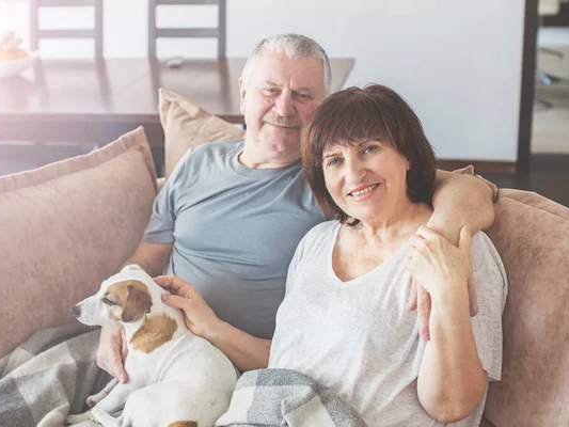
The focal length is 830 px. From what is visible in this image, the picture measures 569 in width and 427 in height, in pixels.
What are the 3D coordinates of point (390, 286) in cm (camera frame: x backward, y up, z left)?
(-150, -13, -19)

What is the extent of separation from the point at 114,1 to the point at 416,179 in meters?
3.57

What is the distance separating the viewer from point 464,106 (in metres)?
4.56

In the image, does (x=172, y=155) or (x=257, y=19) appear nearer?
(x=172, y=155)

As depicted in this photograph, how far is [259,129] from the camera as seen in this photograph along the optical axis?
1.94 meters

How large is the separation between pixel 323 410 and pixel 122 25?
3820 mm

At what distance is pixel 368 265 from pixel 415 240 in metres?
0.18

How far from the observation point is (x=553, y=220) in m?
1.49

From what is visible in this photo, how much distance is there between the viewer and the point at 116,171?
2.06 m

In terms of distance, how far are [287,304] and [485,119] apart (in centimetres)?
320

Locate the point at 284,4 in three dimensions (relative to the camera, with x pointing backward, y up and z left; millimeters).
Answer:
(-4578, 1151, 0)

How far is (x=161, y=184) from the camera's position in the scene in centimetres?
232

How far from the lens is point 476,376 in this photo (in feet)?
4.48

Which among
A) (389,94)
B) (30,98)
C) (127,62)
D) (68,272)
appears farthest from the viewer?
(127,62)

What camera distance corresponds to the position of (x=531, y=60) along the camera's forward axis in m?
4.44

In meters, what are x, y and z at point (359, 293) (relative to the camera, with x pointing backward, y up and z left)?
(-1.52, -0.14, -0.14)

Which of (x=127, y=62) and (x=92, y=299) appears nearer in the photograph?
(x=92, y=299)

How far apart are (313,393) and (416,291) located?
9.9 inches

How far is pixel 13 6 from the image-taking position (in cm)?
492

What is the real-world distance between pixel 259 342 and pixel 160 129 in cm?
120

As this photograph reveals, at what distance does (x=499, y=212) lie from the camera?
5.22ft

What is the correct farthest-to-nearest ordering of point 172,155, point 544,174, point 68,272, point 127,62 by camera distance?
1. point 544,174
2. point 127,62
3. point 172,155
4. point 68,272

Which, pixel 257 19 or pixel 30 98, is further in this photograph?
pixel 257 19
